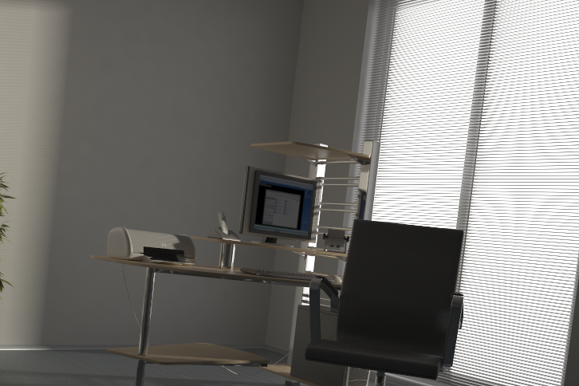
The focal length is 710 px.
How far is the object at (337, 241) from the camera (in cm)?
417.4
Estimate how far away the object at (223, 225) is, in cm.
388.1
